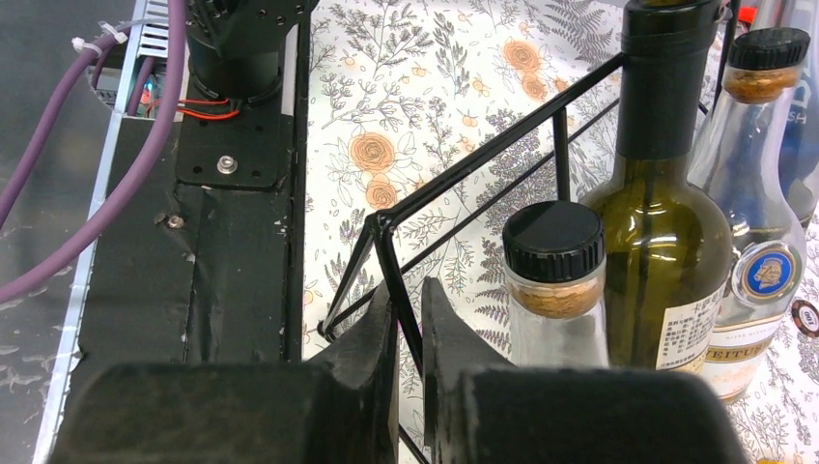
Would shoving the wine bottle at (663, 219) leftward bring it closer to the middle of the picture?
yes
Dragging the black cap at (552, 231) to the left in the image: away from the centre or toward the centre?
toward the centre
